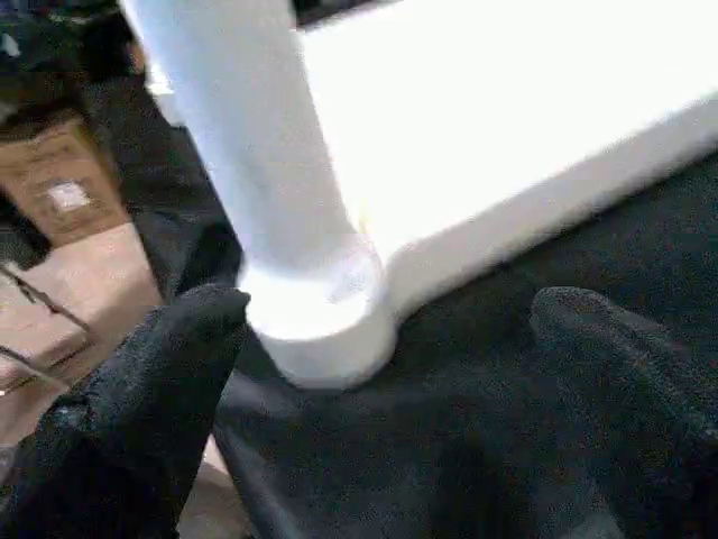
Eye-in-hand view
Looking through the camera, the point at [273, 286] is about 6.2 inches away.
The point at [278, 289] and the point at [291, 304] sit about 0.3 inches from each other.
The point at [278, 289] has a depth from the camera of 6.2 inches.
